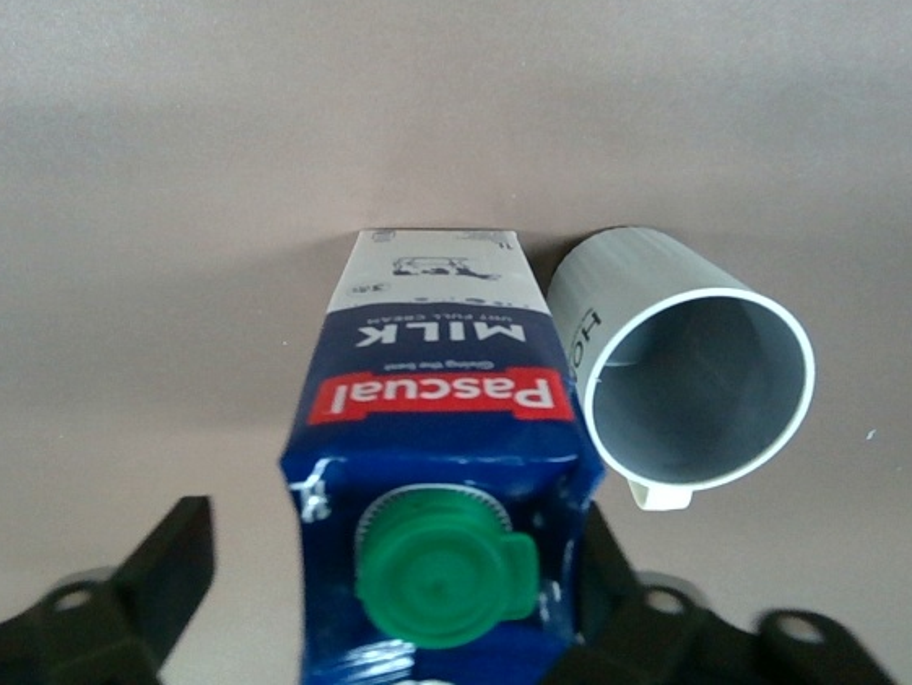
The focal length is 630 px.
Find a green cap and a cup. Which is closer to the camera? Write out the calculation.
Green cap: at (446, 571), depth ≈ 12.0 cm
Cup: at (691, 366), depth ≈ 30.4 cm
Compare the depths: 12.0 < 30.4
Closer: green cap
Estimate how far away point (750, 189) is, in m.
0.296
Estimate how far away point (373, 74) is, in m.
0.277
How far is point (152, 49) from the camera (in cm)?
27.4
